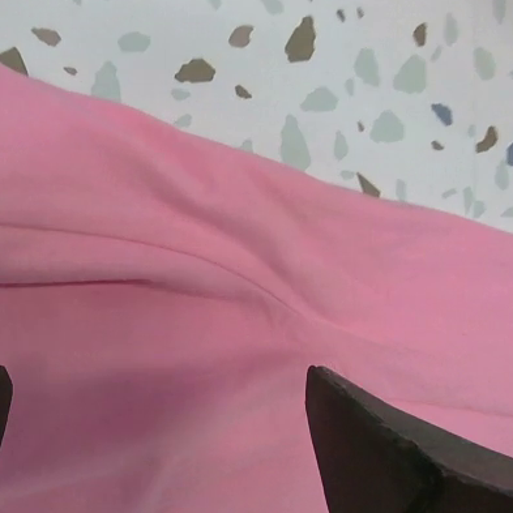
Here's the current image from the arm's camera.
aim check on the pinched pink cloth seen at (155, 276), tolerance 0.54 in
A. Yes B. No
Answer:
B
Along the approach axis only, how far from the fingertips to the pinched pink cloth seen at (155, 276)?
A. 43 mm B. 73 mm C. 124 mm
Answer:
B
